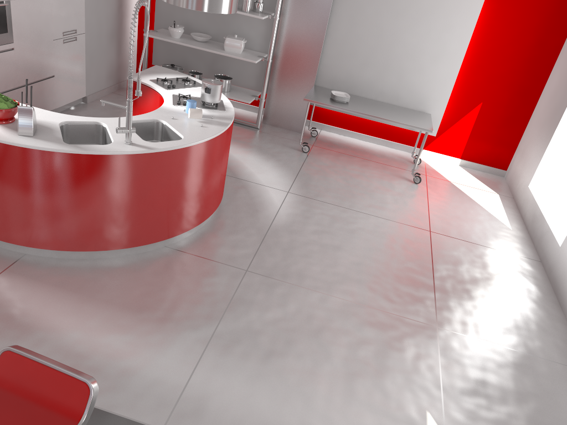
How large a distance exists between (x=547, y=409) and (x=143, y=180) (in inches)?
121

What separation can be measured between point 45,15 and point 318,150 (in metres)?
3.40

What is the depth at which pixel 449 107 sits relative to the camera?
21.4 ft

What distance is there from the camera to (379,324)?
358 centimetres

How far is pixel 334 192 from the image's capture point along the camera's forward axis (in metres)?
5.34

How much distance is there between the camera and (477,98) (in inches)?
252

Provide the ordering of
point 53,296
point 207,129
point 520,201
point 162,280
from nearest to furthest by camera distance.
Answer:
point 53,296 < point 162,280 < point 207,129 < point 520,201

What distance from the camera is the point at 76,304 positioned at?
10.4 ft

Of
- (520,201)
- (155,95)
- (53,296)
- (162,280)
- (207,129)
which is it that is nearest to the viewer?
(53,296)

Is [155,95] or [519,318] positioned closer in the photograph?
[519,318]

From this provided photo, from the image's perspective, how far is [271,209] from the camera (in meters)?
4.75

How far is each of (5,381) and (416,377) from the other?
2.39 m

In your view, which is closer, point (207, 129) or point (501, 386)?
point (501, 386)

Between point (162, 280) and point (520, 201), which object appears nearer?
point (162, 280)

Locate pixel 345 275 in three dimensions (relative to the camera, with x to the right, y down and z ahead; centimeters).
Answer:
(51, 52, 402)

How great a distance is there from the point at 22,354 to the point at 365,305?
253 centimetres

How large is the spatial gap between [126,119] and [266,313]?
1627 mm

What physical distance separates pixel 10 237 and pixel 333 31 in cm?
444

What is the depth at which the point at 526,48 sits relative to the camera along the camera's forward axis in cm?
601

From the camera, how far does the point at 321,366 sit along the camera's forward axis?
10.2 ft

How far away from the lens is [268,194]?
197 inches

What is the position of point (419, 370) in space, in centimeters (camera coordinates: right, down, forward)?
(90, 104, 324)

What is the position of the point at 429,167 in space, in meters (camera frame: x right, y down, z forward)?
(1.94, -0.59, 6.52)
